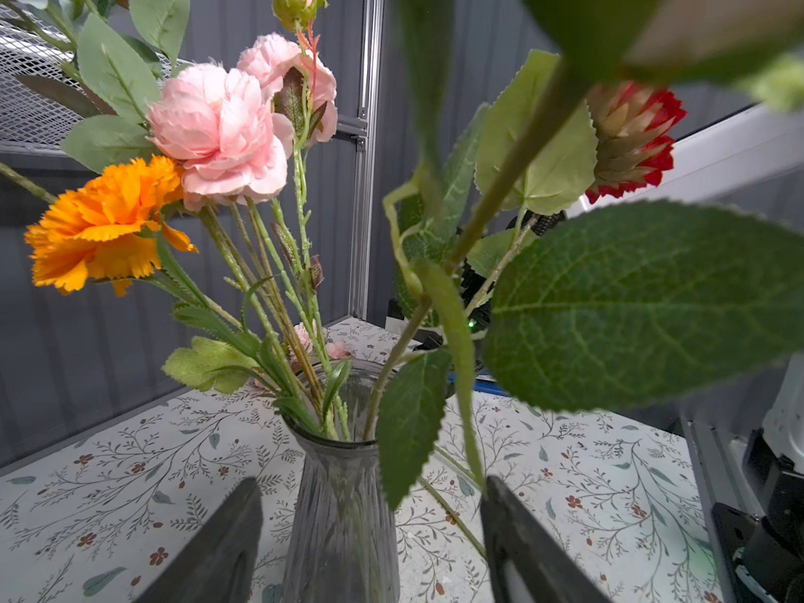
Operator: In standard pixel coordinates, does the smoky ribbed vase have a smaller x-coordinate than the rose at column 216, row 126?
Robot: no
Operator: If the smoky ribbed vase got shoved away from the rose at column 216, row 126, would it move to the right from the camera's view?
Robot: yes
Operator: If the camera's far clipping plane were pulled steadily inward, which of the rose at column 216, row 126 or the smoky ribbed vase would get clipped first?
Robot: the smoky ribbed vase
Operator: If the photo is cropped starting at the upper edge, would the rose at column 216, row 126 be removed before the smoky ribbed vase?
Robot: yes
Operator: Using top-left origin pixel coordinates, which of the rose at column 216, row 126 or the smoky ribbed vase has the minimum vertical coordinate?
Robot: the rose
